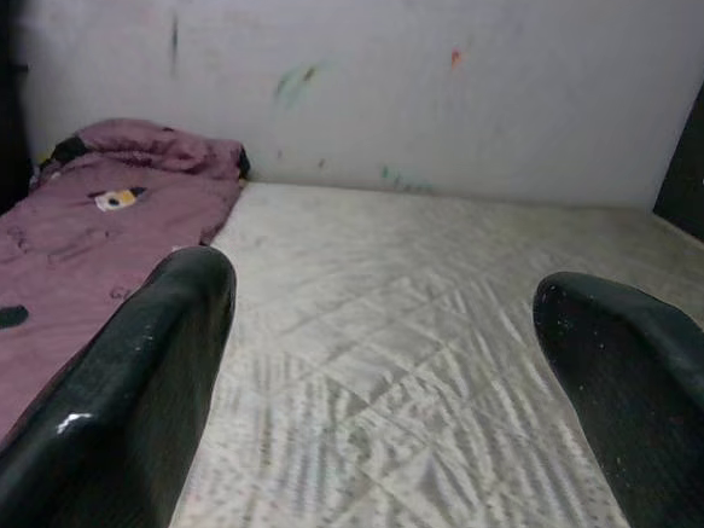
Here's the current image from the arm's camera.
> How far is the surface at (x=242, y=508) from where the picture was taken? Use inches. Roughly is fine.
I'd say 20 in.
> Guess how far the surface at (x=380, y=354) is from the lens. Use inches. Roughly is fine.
29 in, roughly.
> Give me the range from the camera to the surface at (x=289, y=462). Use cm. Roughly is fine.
Approximately 55 cm.
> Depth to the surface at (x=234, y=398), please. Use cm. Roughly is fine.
Approximately 63 cm.
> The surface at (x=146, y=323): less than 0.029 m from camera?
no
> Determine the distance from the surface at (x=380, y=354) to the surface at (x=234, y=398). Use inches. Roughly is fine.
Approximately 9 in.
